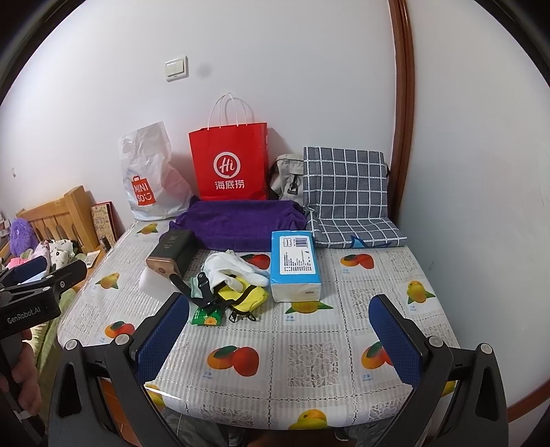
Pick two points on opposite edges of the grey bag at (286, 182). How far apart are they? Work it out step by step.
True size ≈ 14.3 cm
Edge pixels: (286, 200), (287, 154)
Apparent size = √((287 − 286)² + (200 − 154)²) = 46 px
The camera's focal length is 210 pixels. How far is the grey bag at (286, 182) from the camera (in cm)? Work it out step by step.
Distance = focal length × true size / apparent size = 210 × 14.3 / 46 = 65.3 cm
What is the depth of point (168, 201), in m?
0.61
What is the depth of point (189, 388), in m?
0.24
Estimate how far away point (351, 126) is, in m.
0.64
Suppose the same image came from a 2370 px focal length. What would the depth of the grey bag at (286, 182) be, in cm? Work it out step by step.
Distance = focal length × true size / apparent size = 2370 × 14.3 / 46 = 736.8 cm
